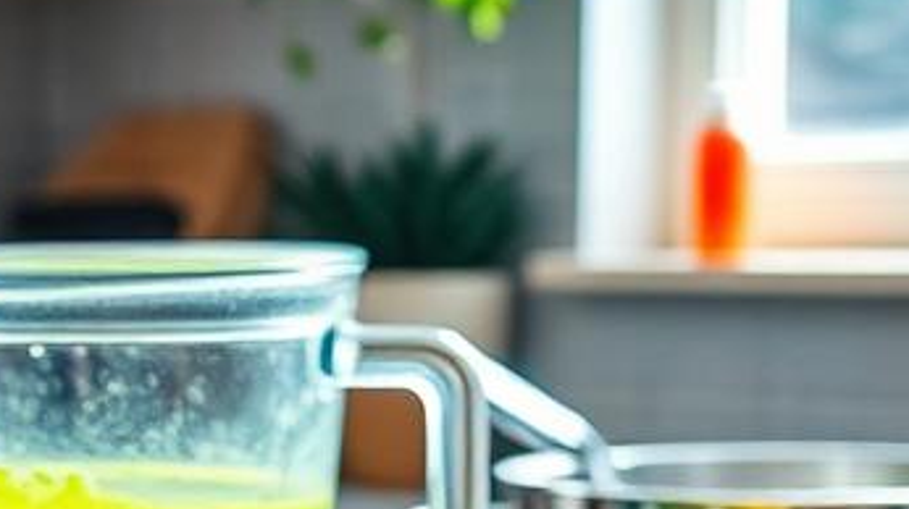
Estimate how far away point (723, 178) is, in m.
2.410
